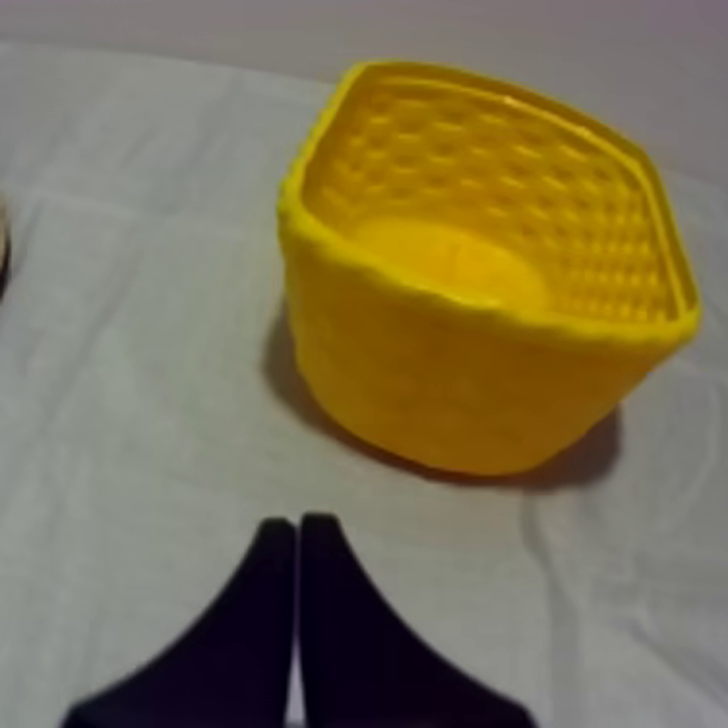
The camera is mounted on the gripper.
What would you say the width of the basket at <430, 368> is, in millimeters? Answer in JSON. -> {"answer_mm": 162}
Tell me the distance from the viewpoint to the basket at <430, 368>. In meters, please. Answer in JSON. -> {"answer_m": 0.282}
